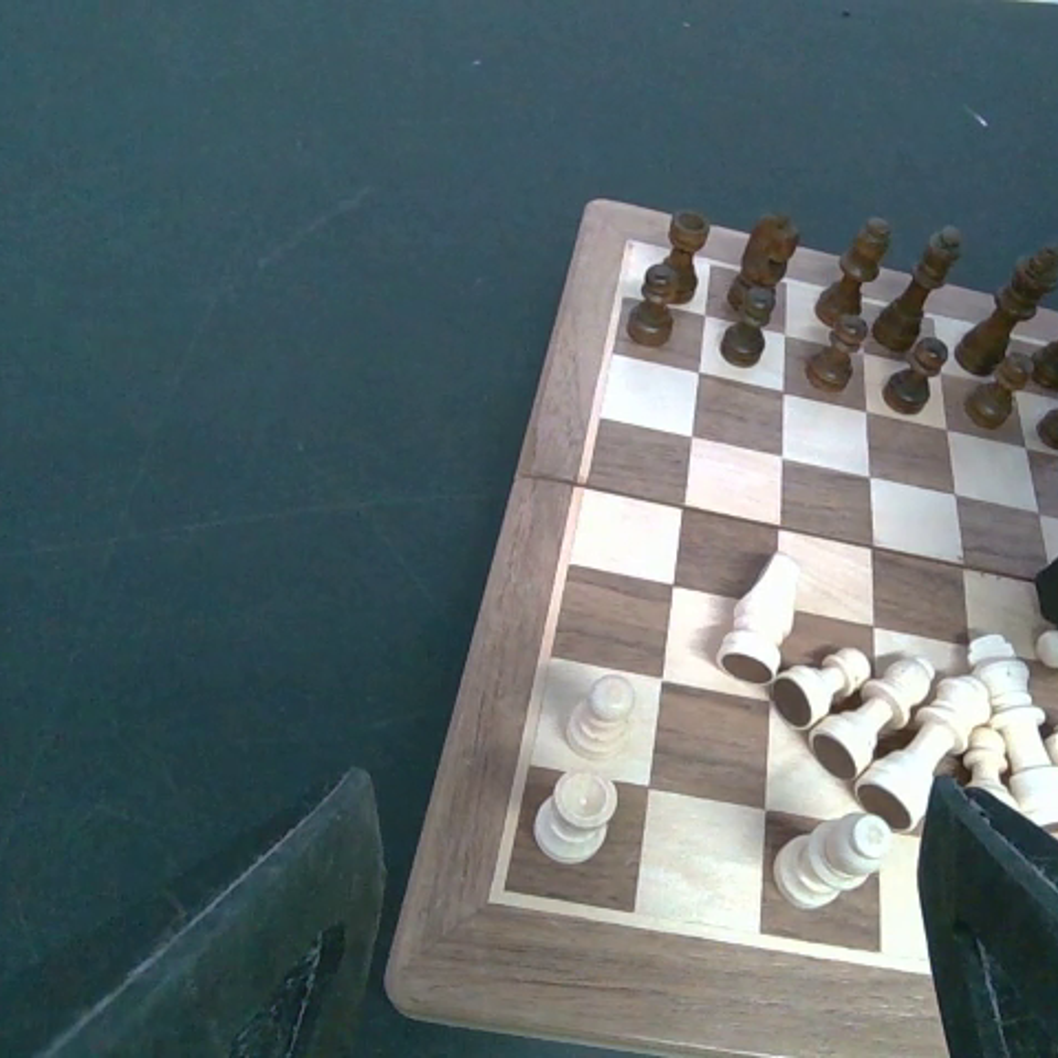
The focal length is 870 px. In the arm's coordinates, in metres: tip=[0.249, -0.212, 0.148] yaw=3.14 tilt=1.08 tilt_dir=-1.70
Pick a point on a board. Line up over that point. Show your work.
Board: pixel (673, 468)
Spot straight below the gripper: (537, 986)
Offset right in the image ≈ 0.030 m
Offset up in the image ≈ 0.148 m
Image right, in the arm's axes = (cos(yaw), sin(yaw)) = (cos(3.14), sin(3.14)) = (-1.000, 0.002)
Image up, in the arm's axes = (-sin(yaw), cos(yaw)) = (-0.002, -1.000)
Move = offset right · image right + offset up · image up = 0.030 · (-1.000, 0.002) + 0.148 · (-0.002, -1.000) = (-0.030, -0.148) m
Target = tip + move = (0.249, -0.212) + (-0.030, -0.148) = (0.219, -0.360) m
Distance to move = √((-0.030)² + (-0.148)²) = 0.151 m
Lined up before the move (within 0.02 m)? 0.151 ≥ 0.02, so no
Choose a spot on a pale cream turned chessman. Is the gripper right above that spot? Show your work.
Pale cream turned chessman: pixel (845, 739)
Spot straight below the gripper: (537, 986)
Offset right in the image ≈ 0.071 m
Offset up in the image ≈ 0.057 m
Image right, in the arm's axes = (cos(yaw), sin(yaw)) = (cos(3.14), sin(3.14)) = (-1.000, 0.002)
Image up, in the arm's axes = (-sin(yaw), cos(yaw)) = (-0.002, -1.000)
Move = offset right · image right + offset up · image up = 0.071 · (-1.000, 0.002) + 0.057 · (-0.002, -1.000) = (-0.071, -0.057) m
Target = tip + move = (0.249, -0.212) + (-0.071, -0.057) = (0.178, -0.269) m
Distance to move = √((-0.071)² + (-0.057)²) = 0.091 m
Lined up (within 0.02 m)? 0.091 ≥ 0.02, so no
